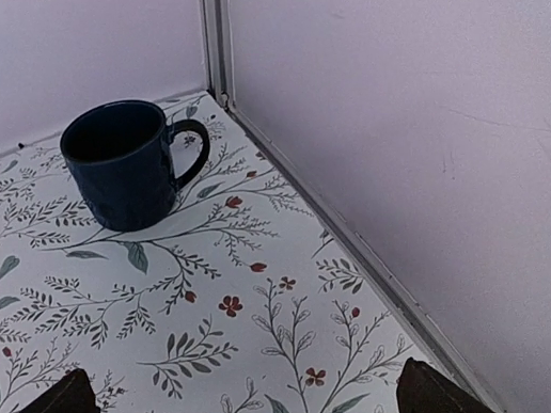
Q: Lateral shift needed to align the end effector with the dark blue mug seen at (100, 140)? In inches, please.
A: Roughly 5.1 in to the left.
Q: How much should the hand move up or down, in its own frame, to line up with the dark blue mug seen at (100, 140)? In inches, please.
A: Roughly 0.3 in up.
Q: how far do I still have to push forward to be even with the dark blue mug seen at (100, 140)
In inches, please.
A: 9.6 in.
